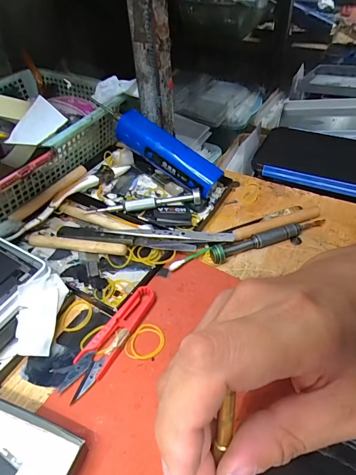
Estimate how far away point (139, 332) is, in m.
0.269
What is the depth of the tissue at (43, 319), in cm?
27.6
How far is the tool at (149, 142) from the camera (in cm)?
39.4
